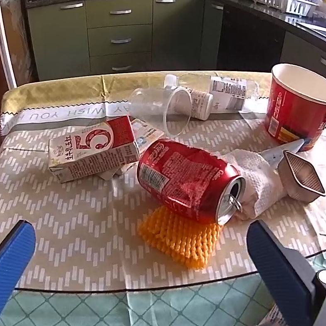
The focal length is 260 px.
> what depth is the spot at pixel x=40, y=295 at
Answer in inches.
I'd estimate 8.2 inches.
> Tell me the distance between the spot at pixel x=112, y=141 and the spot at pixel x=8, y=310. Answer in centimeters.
~22.9 centimeters
